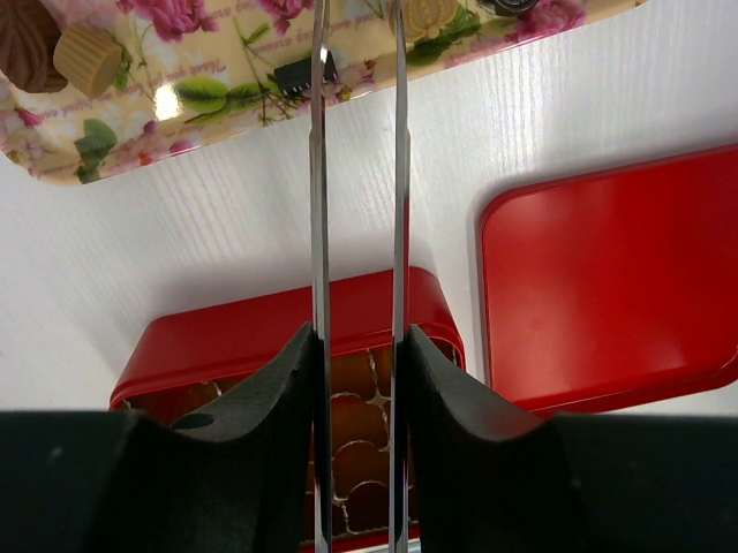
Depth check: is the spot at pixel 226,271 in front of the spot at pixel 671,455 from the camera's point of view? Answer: no
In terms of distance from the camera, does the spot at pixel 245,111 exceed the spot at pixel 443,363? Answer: yes
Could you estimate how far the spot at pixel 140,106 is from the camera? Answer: Roughly 20.1 centimetres.
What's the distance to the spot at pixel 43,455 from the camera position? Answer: Close to 3.2 centimetres.
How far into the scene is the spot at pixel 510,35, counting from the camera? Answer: The depth is 18.9 centimetres.
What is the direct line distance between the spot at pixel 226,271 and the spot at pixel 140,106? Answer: Around 9.3 centimetres.
